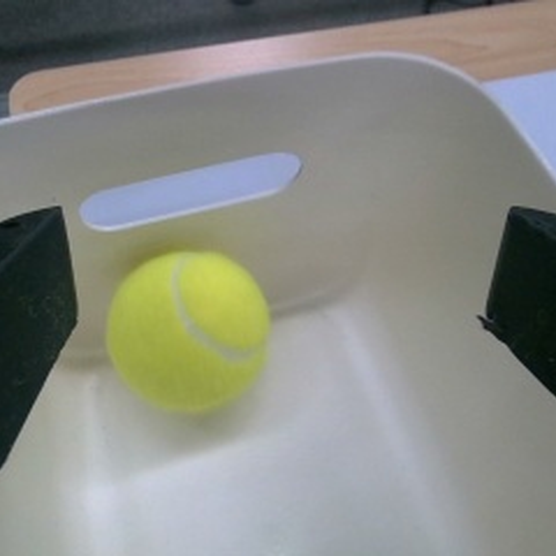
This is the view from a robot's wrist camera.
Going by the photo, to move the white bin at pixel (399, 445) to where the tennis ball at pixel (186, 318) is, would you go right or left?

left

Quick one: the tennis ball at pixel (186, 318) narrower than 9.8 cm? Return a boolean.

true

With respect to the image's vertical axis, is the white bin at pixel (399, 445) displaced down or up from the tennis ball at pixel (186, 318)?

down

